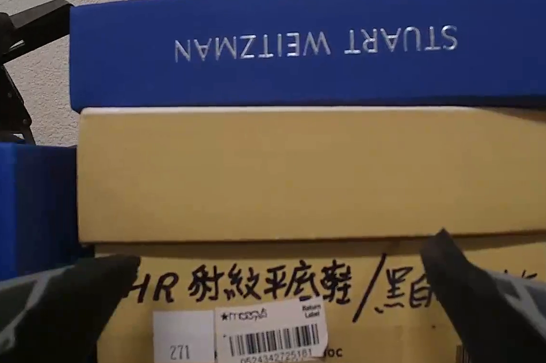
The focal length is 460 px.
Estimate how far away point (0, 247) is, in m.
0.12
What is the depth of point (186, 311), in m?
0.15
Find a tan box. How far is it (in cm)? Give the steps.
Location: (319, 176)
Opposite edges: (321, 107), (321, 242)
Size in pixels = 242 − 107 = 135 px
Actual size ≈ 4.4 cm
Distance from the camera = focal length × actual size ÷ size in pixels = 460 × 4.4 ÷ 135 = 15.0 cm
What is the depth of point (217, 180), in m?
0.15
